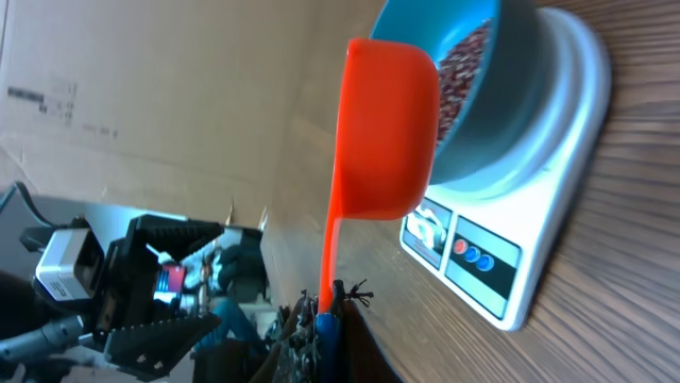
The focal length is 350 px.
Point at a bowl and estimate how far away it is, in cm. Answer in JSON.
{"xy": [430, 25], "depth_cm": 28.7}
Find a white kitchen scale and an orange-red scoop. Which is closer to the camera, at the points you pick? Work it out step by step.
White kitchen scale: pixel (480, 229), depth ≈ 25.8 cm
Orange-red scoop: pixel (388, 113), depth ≈ 10.0 cm
Compare the depths: 10.0 < 25.8
Answer: orange-red scoop
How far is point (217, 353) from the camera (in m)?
0.52
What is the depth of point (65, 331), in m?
0.30
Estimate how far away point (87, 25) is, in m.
0.78
